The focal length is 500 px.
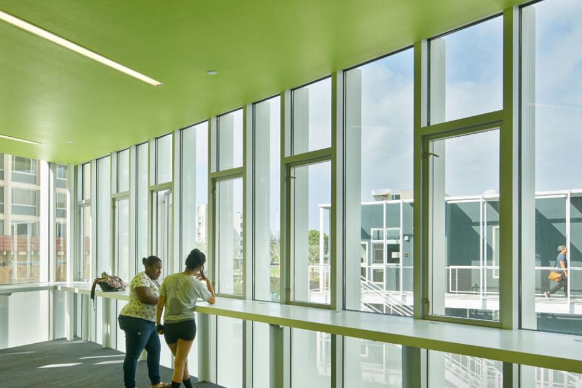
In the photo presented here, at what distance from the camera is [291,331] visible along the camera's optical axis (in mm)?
5077

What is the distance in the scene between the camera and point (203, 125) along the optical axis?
6547mm

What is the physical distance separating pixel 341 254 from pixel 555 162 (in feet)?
6.08

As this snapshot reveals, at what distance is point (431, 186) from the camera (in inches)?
168

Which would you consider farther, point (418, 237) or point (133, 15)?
point (418, 237)

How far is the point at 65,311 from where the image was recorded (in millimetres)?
8491

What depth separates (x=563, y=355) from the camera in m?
2.82

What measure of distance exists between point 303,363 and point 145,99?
3.21m

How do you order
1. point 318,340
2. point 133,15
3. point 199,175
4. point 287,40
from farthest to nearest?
point 199,175 > point 318,340 > point 287,40 > point 133,15

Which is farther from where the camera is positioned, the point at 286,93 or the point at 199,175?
the point at 199,175

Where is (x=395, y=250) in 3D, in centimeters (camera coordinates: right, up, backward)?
(86, -49, -448)

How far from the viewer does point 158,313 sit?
4857 millimetres

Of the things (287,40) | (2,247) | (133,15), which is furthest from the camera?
(2,247)

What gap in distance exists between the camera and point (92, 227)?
8626 millimetres

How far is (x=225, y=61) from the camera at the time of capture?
4.38 meters

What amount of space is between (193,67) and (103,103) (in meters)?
1.51

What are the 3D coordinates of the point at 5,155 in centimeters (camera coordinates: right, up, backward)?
(-484, 66, -795)

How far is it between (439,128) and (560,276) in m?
1.34

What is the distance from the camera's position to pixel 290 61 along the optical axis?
178 inches

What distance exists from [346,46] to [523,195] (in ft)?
5.68

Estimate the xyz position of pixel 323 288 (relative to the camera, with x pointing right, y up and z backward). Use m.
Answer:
(0.29, -0.93, -4.97)

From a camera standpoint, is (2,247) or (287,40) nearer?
(287,40)

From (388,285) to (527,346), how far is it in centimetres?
153
